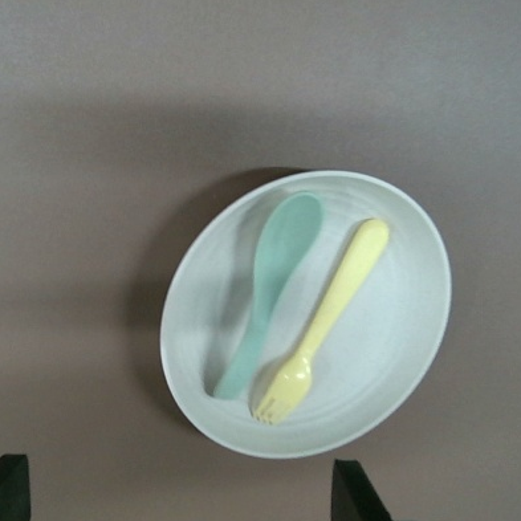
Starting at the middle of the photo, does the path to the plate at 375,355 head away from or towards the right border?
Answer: towards
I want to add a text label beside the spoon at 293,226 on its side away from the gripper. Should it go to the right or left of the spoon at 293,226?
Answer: right
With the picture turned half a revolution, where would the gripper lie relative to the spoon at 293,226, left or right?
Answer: right
